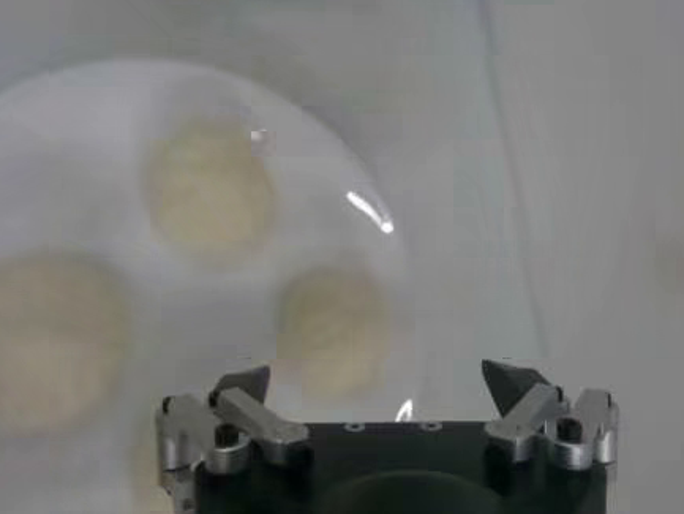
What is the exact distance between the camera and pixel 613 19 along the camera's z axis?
0.457m

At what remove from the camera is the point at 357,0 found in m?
0.448

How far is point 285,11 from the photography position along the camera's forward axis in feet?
1.319

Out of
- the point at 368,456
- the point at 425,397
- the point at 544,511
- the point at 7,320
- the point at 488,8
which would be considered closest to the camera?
the point at 544,511

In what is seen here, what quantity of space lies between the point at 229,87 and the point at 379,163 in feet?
0.458

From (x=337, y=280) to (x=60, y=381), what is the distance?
0.591 feet

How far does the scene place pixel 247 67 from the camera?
0.372 m

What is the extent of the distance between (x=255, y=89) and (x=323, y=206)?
9.1cm

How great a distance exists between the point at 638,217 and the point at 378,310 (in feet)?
0.806

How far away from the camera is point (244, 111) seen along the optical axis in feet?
1.124

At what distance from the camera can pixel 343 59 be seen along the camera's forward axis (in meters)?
0.426

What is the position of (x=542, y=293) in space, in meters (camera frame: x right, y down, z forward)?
(0.198, 0.036, 0.508)

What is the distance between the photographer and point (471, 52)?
20.67 inches

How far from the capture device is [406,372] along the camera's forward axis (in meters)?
0.384

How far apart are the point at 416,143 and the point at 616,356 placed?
0.259 metres

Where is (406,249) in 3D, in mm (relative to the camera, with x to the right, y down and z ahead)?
(53, -7, 423)

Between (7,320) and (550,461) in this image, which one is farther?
(7,320)

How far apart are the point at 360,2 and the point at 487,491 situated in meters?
0.424

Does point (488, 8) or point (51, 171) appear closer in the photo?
point (51, 171)

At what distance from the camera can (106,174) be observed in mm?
296

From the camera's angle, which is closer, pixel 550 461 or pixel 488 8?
pixel 550 461

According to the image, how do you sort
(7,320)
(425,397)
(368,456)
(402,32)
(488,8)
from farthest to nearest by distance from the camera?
(488,8)
(402,32)
(425,397)
(7,320)
(368,456)

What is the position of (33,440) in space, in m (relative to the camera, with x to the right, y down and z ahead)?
(-0.150, 0.089, 0.256)
